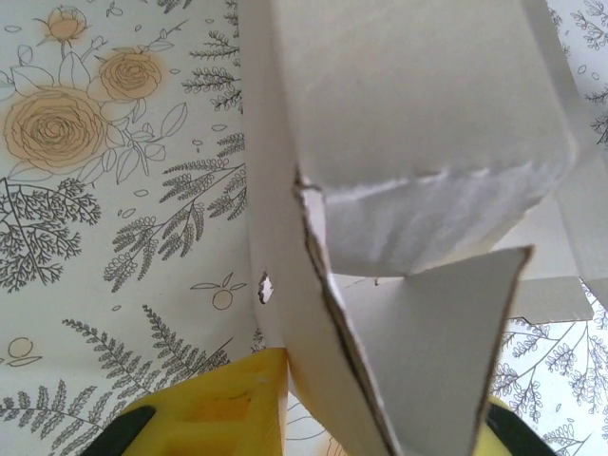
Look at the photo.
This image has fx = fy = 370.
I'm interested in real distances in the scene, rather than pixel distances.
Query: Please compute the straight-line distance between the spot at (583, 435) and the spot at (68, 437). A rough figure will do.
Result: 22 centimetres.
Query: How far away from the viewer does the spot at (88, 436) sit? A rough figure will do.
Result: 13 centimetres.
Query: In this picture, how far from the camera is the spot at (57, 85)? A rough figure will do.
Result: 17 centimetres.
Query: Give the 3D distance separating the spot at (88, 436) and the spot at (57, 85). A rough figure will do.
Result: 15 centimetres.
